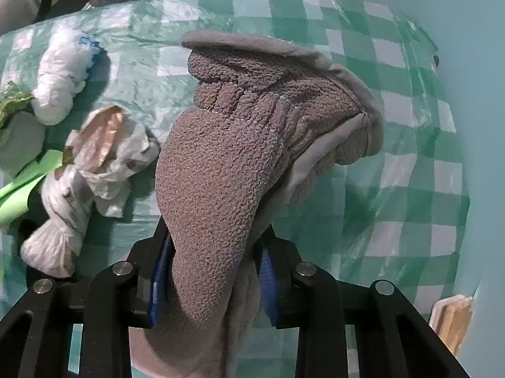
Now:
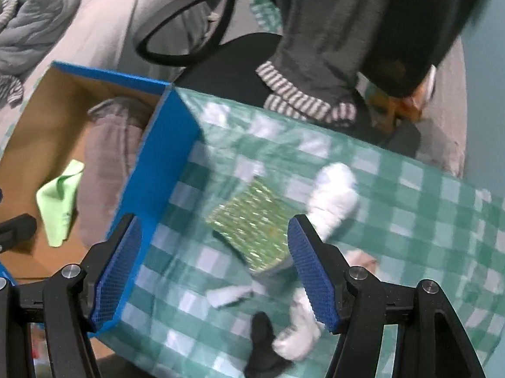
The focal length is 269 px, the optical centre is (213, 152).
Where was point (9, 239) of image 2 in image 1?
moved
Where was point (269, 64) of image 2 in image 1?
[88, 4]
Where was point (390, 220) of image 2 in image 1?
[155, 63]
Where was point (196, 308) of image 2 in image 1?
out of view
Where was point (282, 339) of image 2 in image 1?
[26, 242]
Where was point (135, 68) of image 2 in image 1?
hidden
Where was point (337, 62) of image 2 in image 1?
out of view
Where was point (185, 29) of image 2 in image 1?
hidden
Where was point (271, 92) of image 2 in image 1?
hidden
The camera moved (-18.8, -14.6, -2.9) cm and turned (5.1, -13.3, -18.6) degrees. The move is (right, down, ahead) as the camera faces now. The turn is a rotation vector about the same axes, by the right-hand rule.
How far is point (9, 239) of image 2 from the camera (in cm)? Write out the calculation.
Match in image 1: it moved, so can't triangulate
Depth ≈ 12.9 cm
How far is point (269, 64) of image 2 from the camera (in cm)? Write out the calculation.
Match in image 1: (88, 4)
Lens distortion: too large to triangulate
Depth ≈ 62.6 cm
